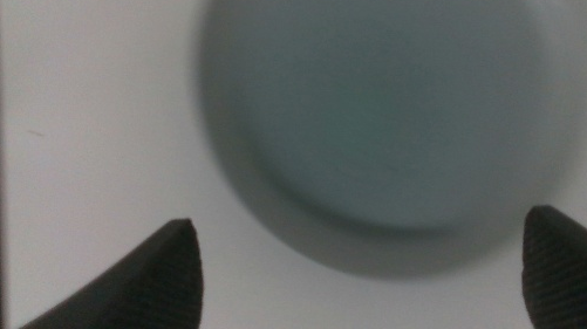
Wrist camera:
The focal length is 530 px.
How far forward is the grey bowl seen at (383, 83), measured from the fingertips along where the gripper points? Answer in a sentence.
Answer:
The gripper's remaining advance to be level with the grey bowl seen at (383, 83) is 15.0 cm.
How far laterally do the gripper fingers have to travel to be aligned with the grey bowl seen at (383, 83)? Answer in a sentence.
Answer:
The left/right gap between the gripper fingers and the grey bowl seen at (383, 83) measures 1.3 cm to the right.
